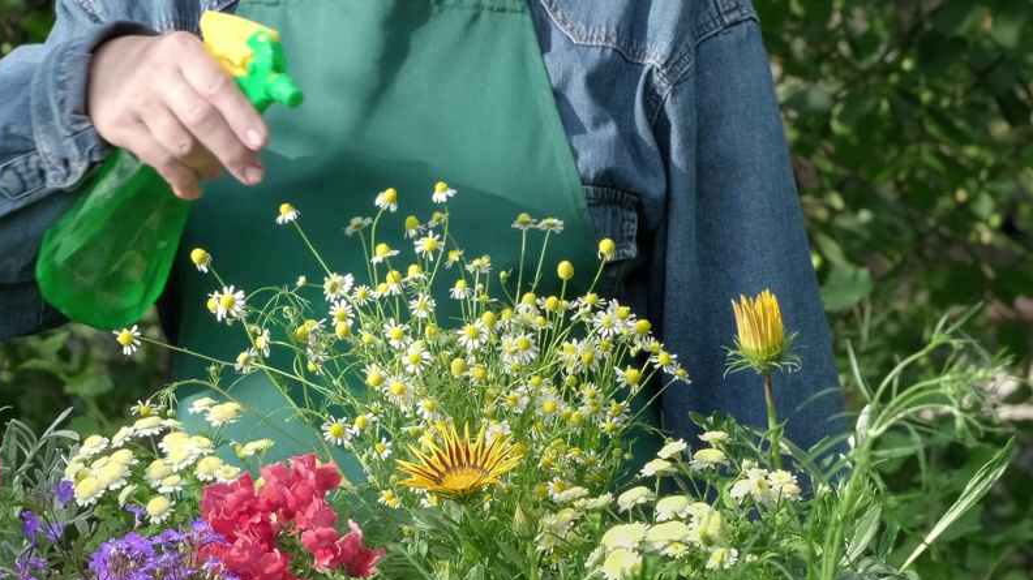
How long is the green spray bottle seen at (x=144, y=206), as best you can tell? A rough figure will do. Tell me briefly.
About 0.2 meters.

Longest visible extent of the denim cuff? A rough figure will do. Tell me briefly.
0.1 meters.

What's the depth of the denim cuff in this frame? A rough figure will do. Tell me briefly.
Maybe 1.6 meters.

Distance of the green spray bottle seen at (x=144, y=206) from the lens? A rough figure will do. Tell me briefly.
Depth: 1.7 meters.

